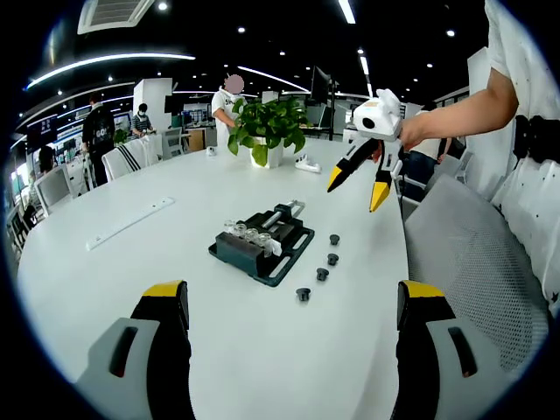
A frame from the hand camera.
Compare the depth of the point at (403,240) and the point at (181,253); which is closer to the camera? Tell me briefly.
The point at (181,253) is nearer.
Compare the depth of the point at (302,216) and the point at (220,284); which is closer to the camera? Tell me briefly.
The point at (220,284) is nearer.
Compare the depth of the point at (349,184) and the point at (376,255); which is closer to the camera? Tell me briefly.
The point at (376,255) is nearer.
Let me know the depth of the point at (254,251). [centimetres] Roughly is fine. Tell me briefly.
That's 25 cm.
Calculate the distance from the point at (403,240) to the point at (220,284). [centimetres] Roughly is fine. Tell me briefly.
40 cm or so.
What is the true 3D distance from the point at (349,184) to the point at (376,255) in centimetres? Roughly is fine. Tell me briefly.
roughly 42 cm
